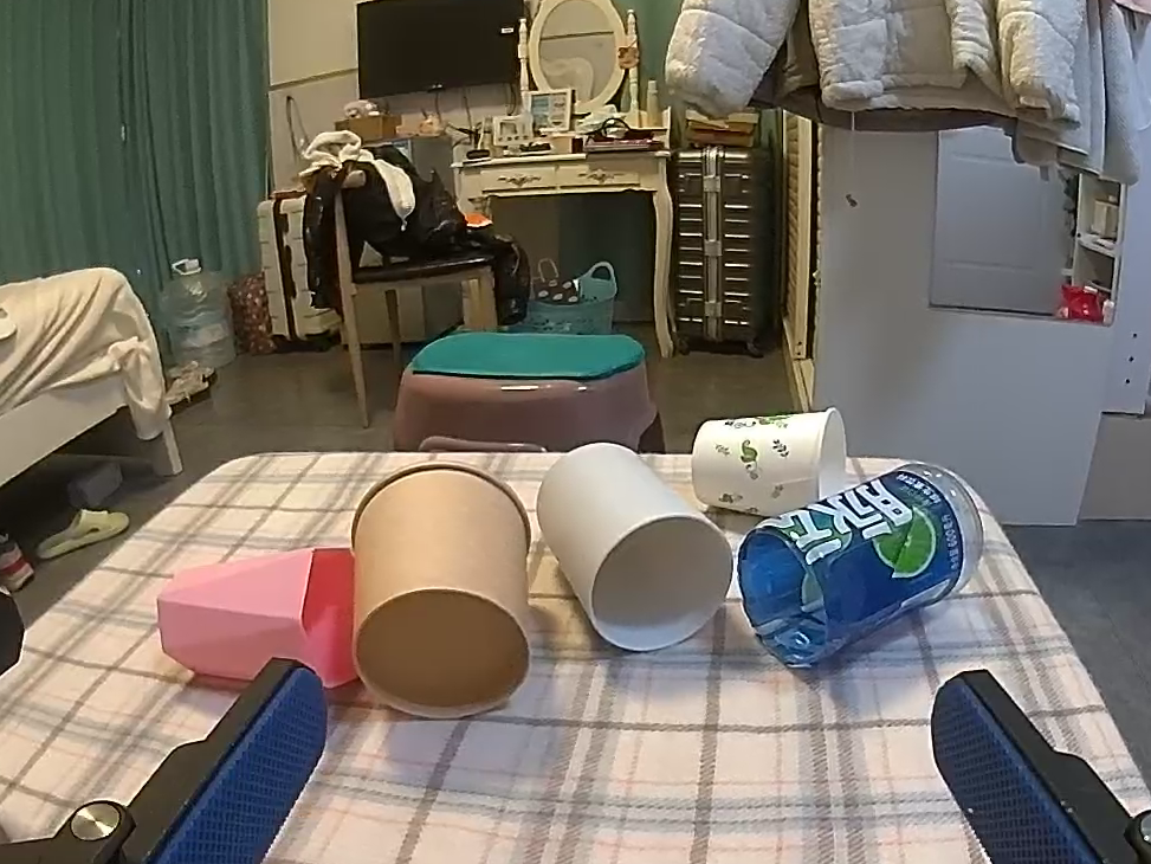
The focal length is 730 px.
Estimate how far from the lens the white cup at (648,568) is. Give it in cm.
32.2 centimetres
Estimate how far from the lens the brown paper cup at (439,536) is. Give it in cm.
29.1 centimetres
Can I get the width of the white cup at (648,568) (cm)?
6.2 centimetres
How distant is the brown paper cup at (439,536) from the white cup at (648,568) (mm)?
93 millimetres
